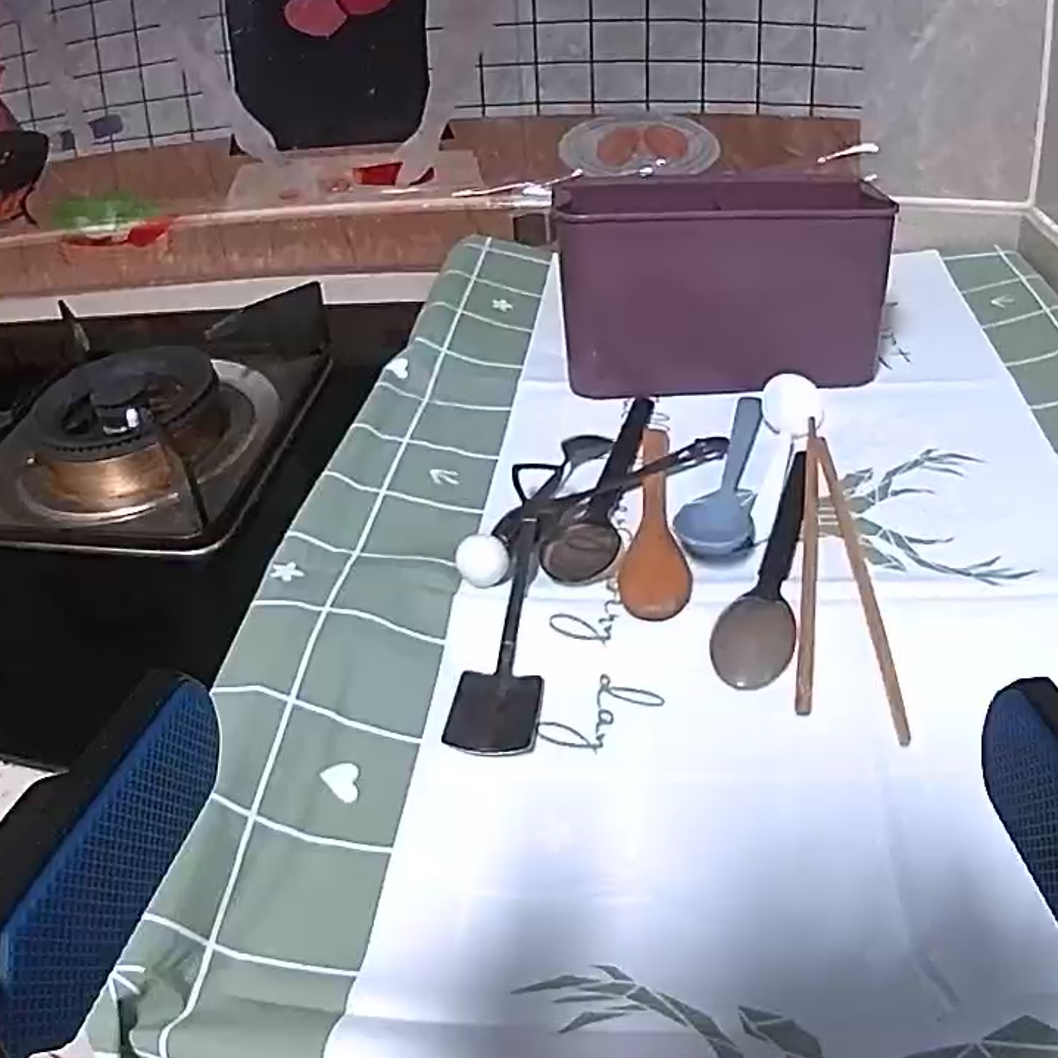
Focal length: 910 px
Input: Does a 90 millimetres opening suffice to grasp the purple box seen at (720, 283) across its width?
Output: nope
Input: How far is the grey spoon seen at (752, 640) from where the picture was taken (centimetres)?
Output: about 34.2 centimetres
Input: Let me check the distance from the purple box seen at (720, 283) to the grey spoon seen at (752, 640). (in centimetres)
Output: about 21.3 centimetres
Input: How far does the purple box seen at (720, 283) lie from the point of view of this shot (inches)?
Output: about 19.1 inches
